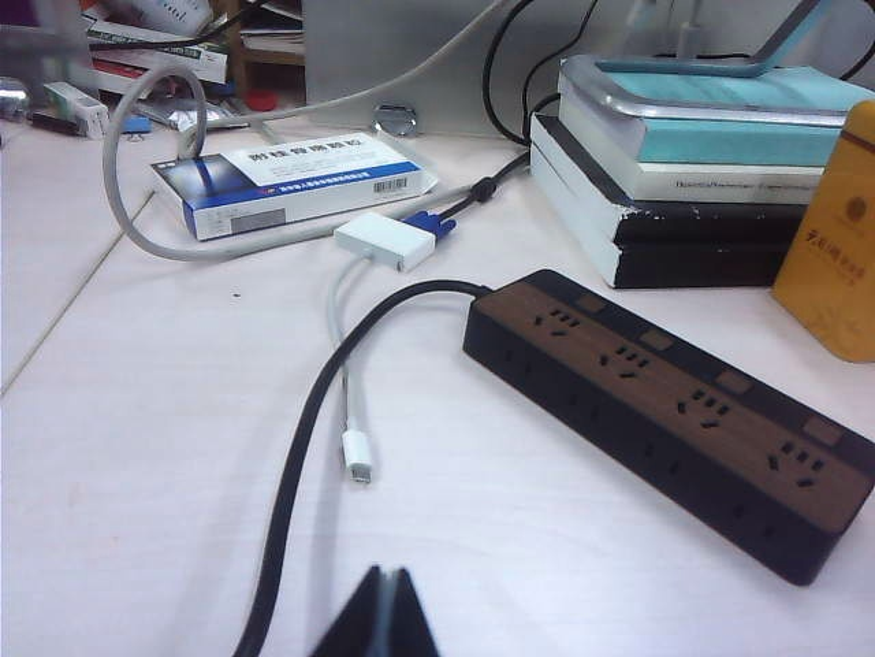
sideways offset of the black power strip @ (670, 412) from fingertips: Right by 11 cm
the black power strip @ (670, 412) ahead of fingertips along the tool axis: 16 cm
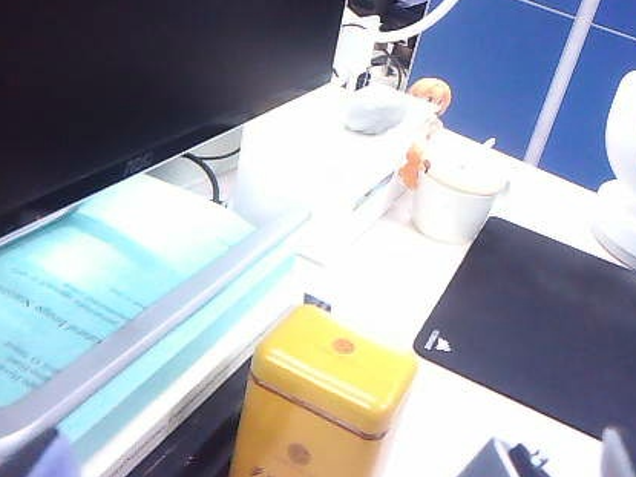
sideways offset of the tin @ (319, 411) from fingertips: Left by 4 cm
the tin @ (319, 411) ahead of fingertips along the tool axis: 20 cm
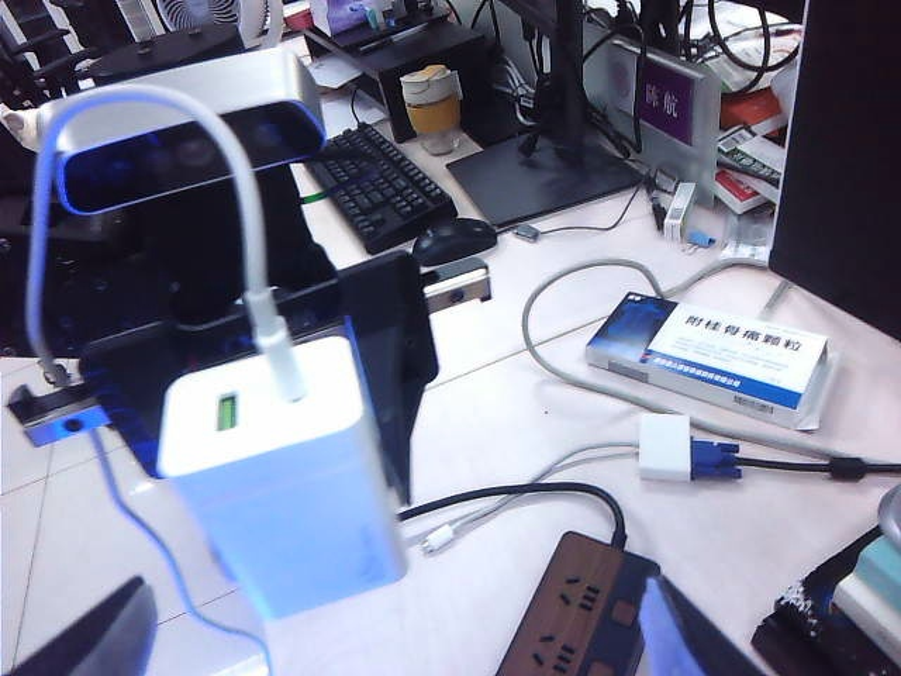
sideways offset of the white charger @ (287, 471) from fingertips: Left by 3 cm
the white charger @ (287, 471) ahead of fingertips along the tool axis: 4 cm
